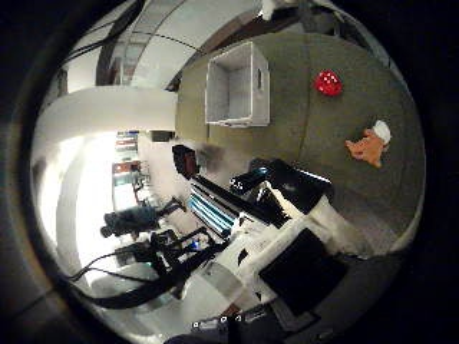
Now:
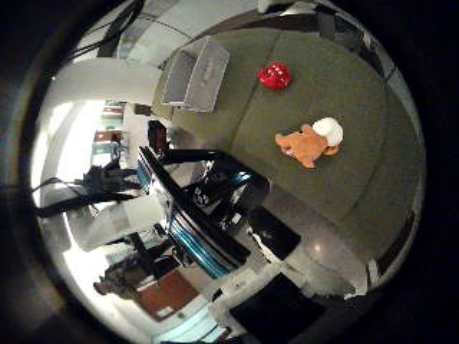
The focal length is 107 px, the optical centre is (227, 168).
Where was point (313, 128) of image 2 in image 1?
[374, 131]
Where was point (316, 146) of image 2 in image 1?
[379, 149]
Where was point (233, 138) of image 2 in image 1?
[298, 150]
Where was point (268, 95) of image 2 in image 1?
[326, 102]
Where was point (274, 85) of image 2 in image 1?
[334, 92]
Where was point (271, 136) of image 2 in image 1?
[340, 144]
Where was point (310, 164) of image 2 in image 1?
[379, 164]
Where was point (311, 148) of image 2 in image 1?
[378, 150]
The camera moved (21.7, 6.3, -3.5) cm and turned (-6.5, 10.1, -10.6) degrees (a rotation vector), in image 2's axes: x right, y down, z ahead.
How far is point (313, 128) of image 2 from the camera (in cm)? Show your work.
In image 1: (374, 131)
Lens distortion: too large to triangulate
Depth by eye: about 22.9 cm
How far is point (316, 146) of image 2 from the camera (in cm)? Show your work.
In image 1: (379, 149)
Lens distortion: too large to triangulate
Depth by eye: about 22.2 cm
